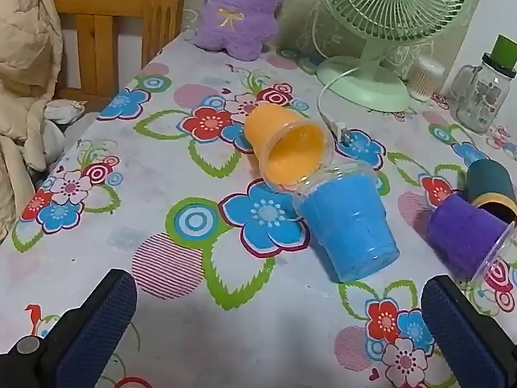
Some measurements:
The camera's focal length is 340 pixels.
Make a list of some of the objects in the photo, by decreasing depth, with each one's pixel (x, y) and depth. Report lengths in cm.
- orange plastic cup: [288, 146]; 37.0 cm
- purple plastic cup: [468, 237]; 27.4 cm
- blue plastic cup: [342, 206]; 25.6 cm

